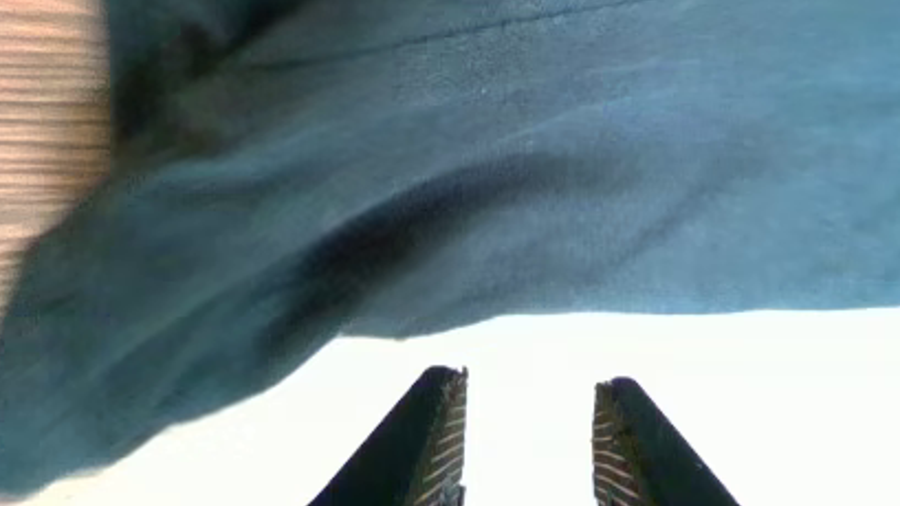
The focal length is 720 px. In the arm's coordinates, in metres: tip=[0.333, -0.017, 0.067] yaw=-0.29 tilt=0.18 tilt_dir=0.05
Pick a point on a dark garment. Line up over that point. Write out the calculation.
Dark garment: pixel (608, 31)
Where the gripper would land: (477, 177)
Offset right in the picture ≈ 0.029 m
Offset up in the picture ≈ 0.034 m
Picture right, in the arm's axes = (cos(yaw), sin(yaw)) = (cos(-0.29), sin(-0.29)) = (0.958, -0.286)
Picture up, in the arm's axes = (-sin(yaw), cos(yaw)) = (0.286, 0.958)
Move = offset right · picture right + offset up · picture up = 0.029 · (0.958, -0.286) + 0.034 · (0.286, 0.958) = (0.038, 0.024) m
New position = tip + move = (0.333, -0.017) + (0.038, 0.024) = (0.371, 0.007) m
Length of the move = √(0.038² + 0.024²) = 0.045 m
Lined up already (within 0.02 m)? 0.045 ≥ 0.02, so no
